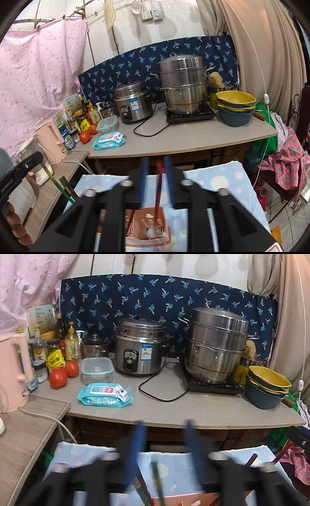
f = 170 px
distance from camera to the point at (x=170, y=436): 68 centimeters
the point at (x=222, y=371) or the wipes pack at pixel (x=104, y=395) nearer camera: the wipes pack at pixel (x=104, y=395)
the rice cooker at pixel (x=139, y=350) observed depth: 74 centimeters
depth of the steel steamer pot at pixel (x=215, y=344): 66 centimeters
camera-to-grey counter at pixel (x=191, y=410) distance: 62 centimeters
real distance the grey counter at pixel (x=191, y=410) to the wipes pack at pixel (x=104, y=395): 32 centimeters
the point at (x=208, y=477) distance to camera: 7 centimeters
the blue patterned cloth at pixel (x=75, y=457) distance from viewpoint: 38 centimeters
